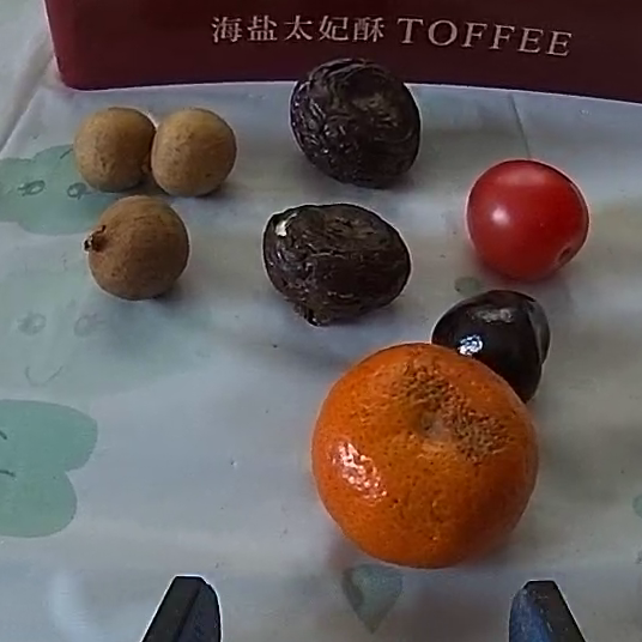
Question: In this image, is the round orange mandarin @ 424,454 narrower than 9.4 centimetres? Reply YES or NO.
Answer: YES

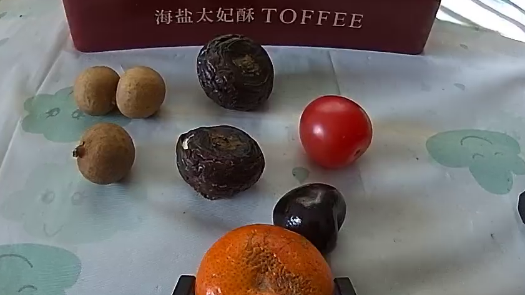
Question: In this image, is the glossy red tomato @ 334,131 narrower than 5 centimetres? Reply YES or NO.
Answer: YES

